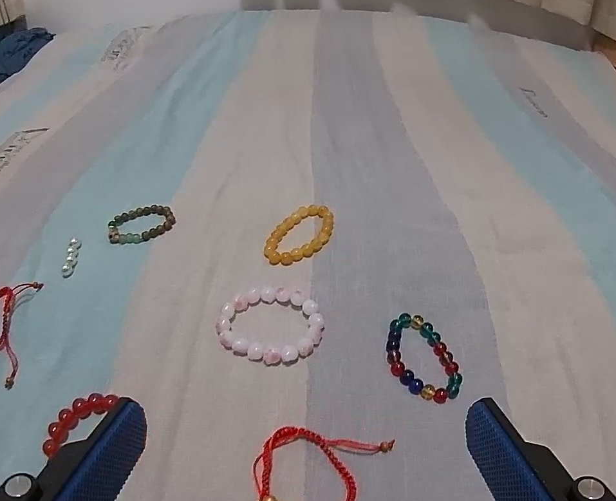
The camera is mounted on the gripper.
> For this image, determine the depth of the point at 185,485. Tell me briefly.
20.1 cm or so.
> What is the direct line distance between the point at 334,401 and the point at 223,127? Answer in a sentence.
They're about 42.1 cm apart.
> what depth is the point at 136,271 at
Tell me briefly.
Looks like 32.3 cm.
